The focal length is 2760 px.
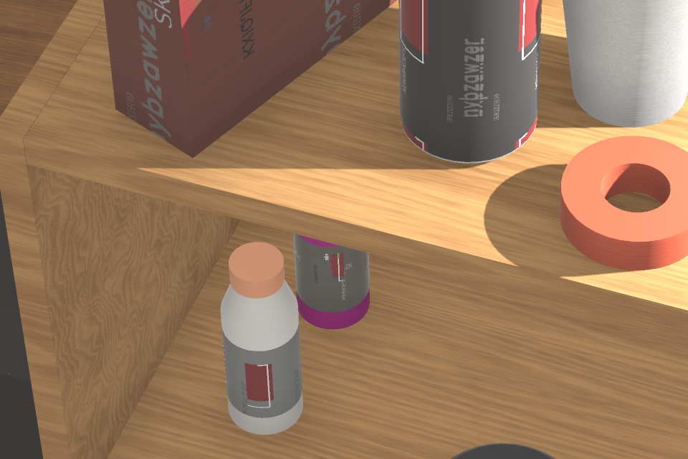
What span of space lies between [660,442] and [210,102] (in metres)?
0.396

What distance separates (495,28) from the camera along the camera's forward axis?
1.244 meters

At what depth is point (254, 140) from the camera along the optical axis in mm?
1323

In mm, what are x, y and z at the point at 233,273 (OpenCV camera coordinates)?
(-60, 24, 1492)

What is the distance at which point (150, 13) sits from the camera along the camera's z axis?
1.266m

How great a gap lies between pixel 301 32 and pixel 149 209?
0.225m

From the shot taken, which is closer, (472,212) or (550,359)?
(472,212)

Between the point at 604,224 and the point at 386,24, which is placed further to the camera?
the point at 386,24

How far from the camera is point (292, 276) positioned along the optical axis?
165.4 cm

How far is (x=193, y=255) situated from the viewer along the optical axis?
1.617 m

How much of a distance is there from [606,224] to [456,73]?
97mm

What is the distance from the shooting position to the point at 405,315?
1630 mm

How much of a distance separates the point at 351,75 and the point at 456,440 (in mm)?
293

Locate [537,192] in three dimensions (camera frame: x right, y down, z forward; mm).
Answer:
(91, -17, 1295)

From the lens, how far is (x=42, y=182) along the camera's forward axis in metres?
1.365

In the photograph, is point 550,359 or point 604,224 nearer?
point 604,224

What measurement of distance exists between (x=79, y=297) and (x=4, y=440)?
0.536 metres

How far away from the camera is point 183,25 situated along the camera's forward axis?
1255 millimetres

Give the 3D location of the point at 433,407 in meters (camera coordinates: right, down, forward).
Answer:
(0.052, 0.102, 1.581)

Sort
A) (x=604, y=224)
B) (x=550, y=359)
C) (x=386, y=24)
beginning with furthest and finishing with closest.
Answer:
(x=550, y=359) > (x=386, y=24) > (x=604, y=224)

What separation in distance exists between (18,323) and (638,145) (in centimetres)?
85.5

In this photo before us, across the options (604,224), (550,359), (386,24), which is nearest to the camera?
(604,224)

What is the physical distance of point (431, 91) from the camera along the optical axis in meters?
1.278
